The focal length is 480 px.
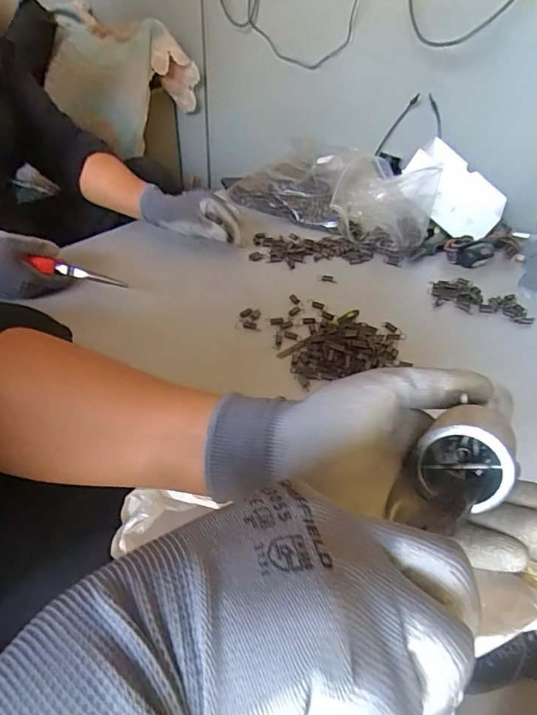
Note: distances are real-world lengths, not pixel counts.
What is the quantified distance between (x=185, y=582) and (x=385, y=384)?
0.538 feet

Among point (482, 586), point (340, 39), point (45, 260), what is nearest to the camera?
point (482, 586)

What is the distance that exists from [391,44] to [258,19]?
27.0 centimetres

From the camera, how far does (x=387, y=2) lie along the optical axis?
932mm

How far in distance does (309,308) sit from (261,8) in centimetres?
67.3

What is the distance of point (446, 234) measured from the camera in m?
0.917

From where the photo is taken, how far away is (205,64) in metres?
1.162

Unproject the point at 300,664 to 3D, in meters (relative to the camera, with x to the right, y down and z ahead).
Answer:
(0.008, 0.074, 0.100)

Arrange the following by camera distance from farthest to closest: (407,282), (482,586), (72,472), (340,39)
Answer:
(340,39)
(407,282)
(482,586)
(72,472)

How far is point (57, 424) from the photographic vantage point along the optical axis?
288mm

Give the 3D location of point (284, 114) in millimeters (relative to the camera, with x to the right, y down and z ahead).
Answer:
(44, -485, 1133)

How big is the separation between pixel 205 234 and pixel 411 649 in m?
0.757

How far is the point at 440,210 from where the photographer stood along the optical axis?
0.887m

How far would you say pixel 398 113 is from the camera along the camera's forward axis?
1015mm

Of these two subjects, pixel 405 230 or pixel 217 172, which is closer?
pixel 405 230

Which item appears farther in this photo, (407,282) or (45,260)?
(407,282)

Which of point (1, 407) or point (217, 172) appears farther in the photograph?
point (217, 172)

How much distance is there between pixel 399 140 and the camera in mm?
1025

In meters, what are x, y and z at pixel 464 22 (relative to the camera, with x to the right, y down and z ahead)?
(0.321, -0.511, 0.865)

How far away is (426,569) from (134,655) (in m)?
0.089

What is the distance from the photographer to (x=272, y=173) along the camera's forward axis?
3.189 ft

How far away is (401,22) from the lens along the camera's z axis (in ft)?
3.070

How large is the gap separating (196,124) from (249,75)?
172mm
